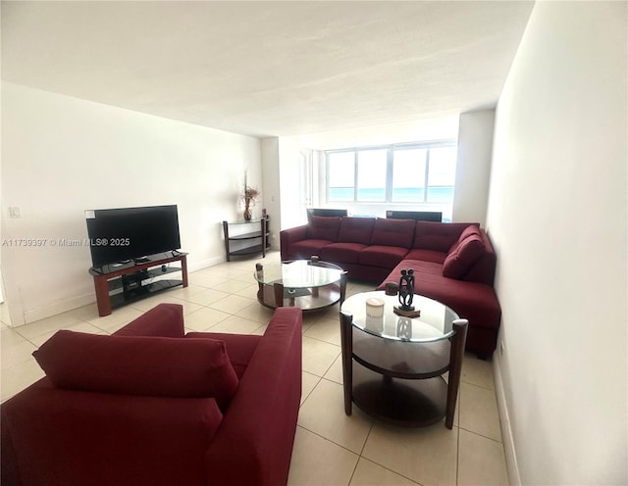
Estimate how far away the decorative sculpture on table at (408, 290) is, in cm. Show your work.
Endpoints: (403, 269), (410, 318)
Actual size ≈ 33.4 cm
Size in pixels = √((410 − 403)² + (318 − 269)²) = 49 px
Focal length ≈ 270 px
Distance = focal length × actual size / size in pixels = 270 × 33.4 / 49 = 184.0 cm
